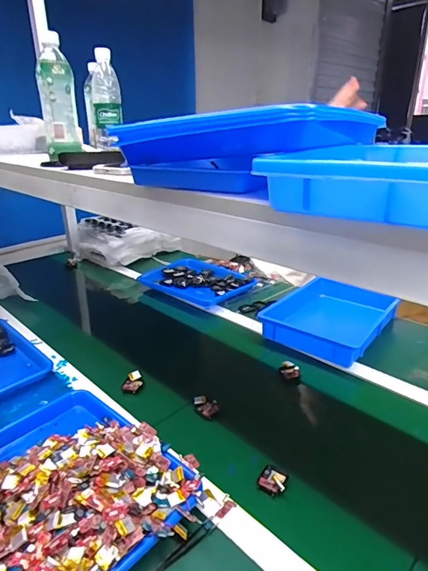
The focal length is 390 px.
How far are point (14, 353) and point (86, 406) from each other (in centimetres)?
29.7

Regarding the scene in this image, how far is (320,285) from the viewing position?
3.691ft

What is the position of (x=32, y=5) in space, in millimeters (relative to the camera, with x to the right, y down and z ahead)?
(-526, -810, 1123)

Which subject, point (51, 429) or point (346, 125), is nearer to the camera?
point (346, 125)

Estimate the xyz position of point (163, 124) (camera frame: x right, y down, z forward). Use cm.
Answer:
(-4.9, -15.9, 38.2)

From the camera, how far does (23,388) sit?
760 mm

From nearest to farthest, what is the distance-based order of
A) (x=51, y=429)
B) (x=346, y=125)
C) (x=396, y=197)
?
(x=396, y=197) < (x=346, y=125) < (x=51, y=429)

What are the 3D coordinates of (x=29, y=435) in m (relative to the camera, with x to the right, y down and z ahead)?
(-0.307, 0.249, 0.644)

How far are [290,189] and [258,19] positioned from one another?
2.686 meters

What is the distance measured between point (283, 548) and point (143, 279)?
863 mm

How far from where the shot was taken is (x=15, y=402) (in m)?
0.730

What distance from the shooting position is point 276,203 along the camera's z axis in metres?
0.324

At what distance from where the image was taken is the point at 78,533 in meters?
0.444

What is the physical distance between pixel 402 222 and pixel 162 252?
4.126ft

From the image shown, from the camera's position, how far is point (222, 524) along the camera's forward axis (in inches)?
19.82

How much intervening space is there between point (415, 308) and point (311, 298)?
5.415ft

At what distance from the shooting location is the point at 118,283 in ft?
4.593

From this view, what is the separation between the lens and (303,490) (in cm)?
54.0

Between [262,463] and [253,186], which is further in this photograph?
[262,463]

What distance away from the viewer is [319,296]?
1.120 metres

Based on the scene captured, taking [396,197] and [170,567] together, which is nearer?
[396,197]

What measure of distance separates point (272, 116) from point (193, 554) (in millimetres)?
496

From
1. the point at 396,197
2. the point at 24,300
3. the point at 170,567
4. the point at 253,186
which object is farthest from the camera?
the point at 24,300
